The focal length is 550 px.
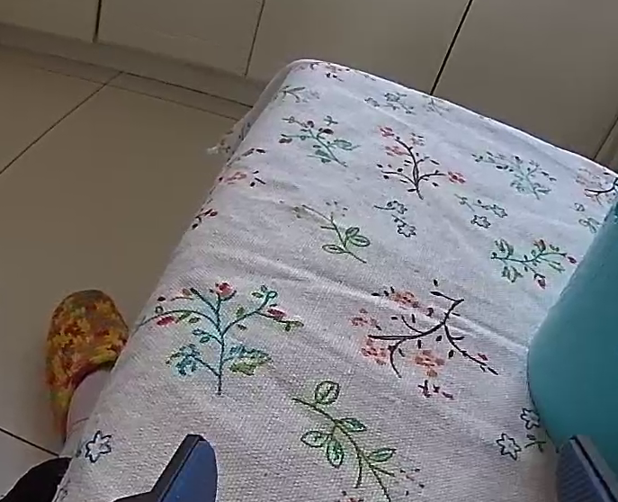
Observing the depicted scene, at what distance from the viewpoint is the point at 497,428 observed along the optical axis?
171 mm

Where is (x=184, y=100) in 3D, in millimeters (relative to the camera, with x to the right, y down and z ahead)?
(-270, -323, 1141)

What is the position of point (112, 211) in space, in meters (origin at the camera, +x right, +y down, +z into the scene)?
(-0.313, -0.066, 0.845)

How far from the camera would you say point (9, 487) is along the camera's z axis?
495 millimetres

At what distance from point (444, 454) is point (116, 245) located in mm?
723

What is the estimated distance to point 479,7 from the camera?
0.919 meters

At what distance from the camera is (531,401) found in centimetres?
18.5

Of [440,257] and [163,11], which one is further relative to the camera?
[163,11]

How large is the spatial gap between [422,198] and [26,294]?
61.9cm

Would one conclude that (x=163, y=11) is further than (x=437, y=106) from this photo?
Yes

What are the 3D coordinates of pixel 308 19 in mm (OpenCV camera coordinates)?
(-12, -450, 1012)

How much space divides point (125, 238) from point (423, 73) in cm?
63.4

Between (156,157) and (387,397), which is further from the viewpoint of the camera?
(156,157)

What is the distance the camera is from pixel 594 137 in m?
1.010

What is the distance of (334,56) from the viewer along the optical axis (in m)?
1.051

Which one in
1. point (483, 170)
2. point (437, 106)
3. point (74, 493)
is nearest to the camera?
point (74, 493)

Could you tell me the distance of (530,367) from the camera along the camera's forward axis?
192 millimetres

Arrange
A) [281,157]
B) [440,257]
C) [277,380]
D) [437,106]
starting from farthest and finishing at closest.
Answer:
[437,106]
[281,157]
[440,257]
[277,380]

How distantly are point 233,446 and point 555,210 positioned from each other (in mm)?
232

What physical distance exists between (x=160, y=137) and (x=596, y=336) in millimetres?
980

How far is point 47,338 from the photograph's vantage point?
0.633 m

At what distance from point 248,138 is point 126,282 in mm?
540

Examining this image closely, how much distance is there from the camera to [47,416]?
57.0cm
